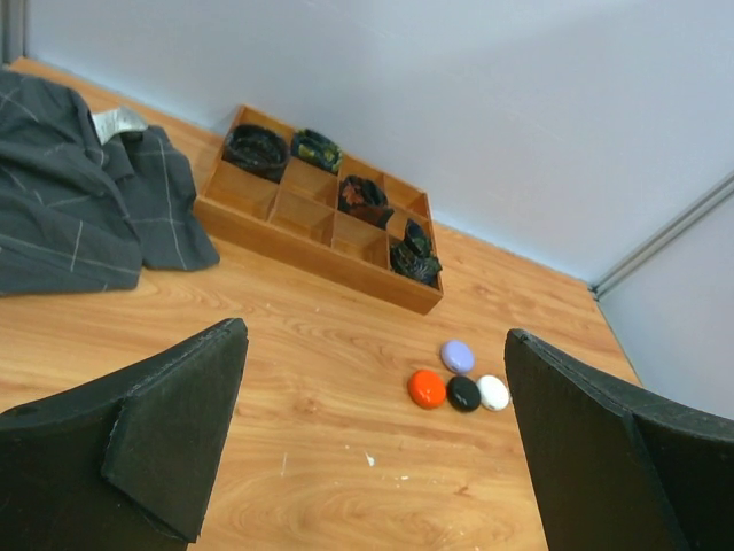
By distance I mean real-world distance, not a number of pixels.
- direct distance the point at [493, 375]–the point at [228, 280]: 39.1 cm.
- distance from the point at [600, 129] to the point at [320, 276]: 57.0 cm.
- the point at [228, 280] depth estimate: 51.9 cm.
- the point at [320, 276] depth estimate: 60.0 cm.
